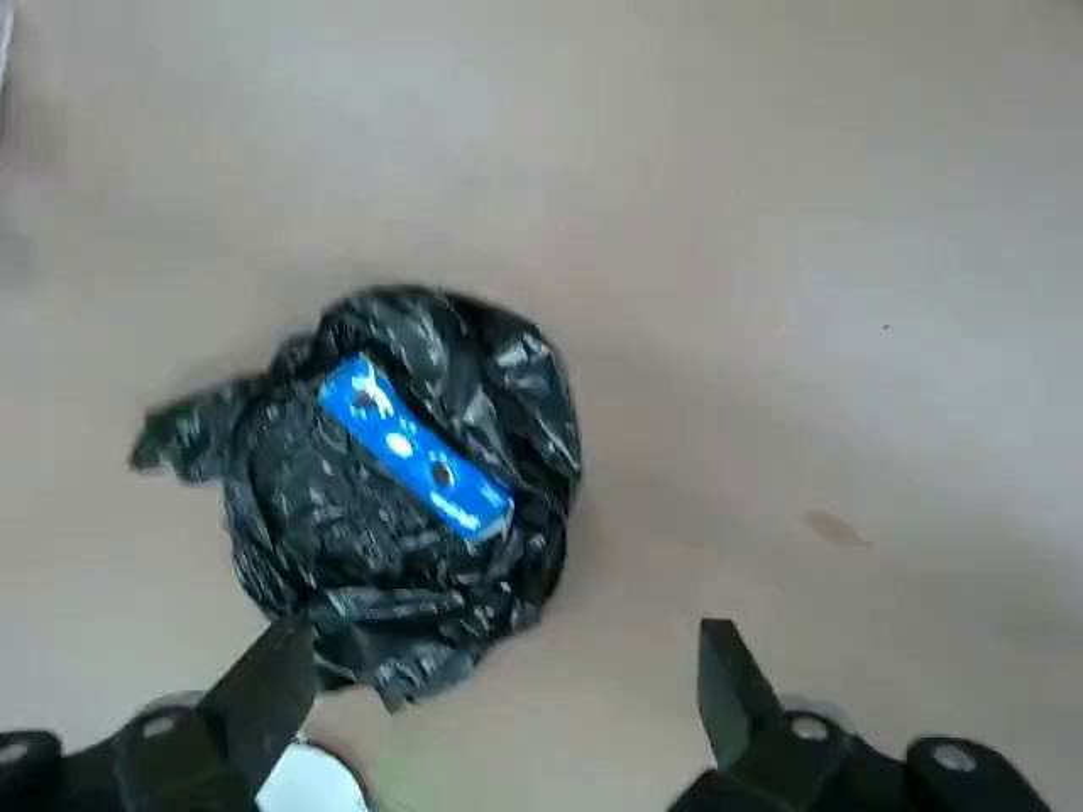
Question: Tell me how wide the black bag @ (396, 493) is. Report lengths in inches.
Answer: 14.4 in.

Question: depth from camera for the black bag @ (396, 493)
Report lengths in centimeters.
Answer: 60.7 cm.

